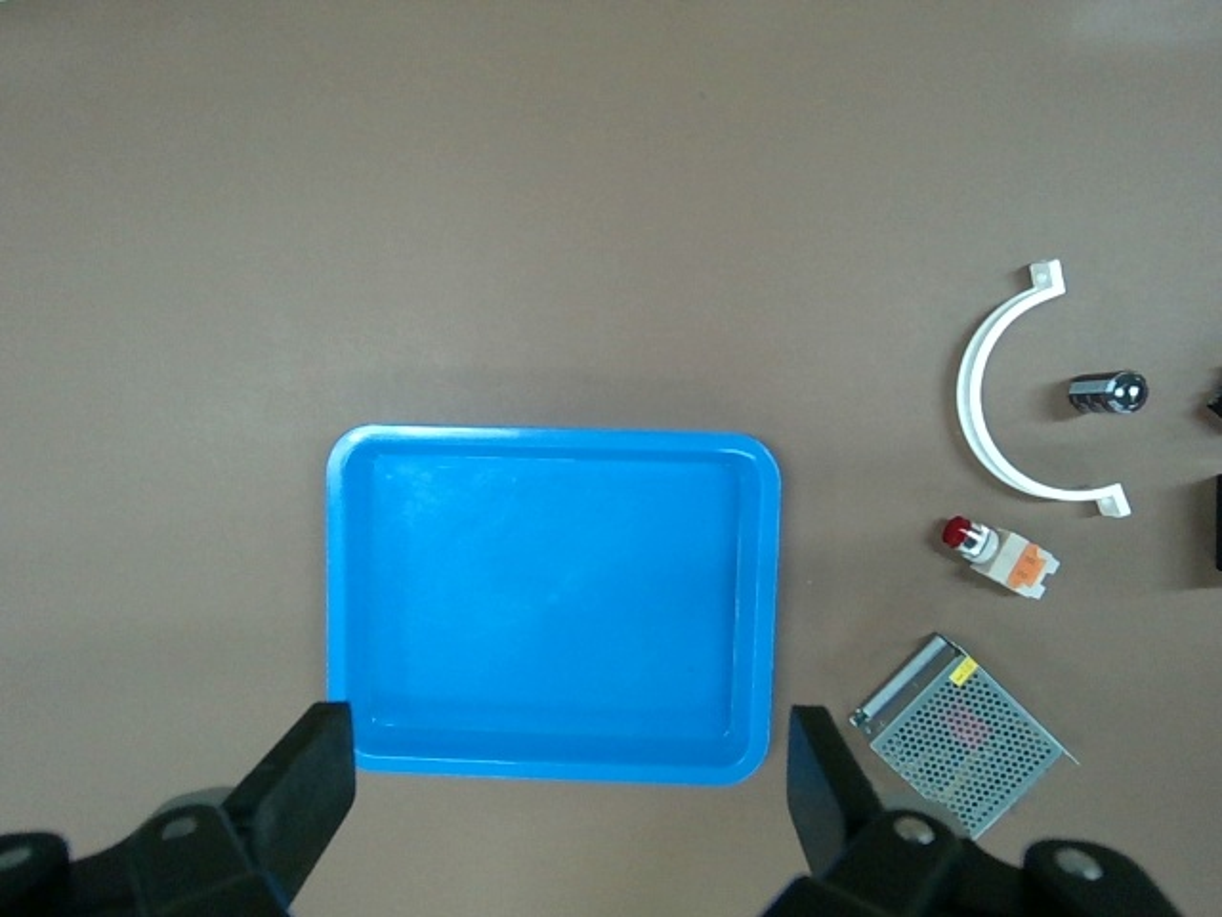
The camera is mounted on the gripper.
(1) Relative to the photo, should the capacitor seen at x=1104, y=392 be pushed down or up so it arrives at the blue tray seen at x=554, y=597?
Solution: Down
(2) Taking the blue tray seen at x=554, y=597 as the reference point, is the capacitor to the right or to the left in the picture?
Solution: Right
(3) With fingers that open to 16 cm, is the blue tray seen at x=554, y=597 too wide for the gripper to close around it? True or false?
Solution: True
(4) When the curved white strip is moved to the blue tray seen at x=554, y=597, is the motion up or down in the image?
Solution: Down
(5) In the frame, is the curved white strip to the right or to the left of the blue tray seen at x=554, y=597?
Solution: Right
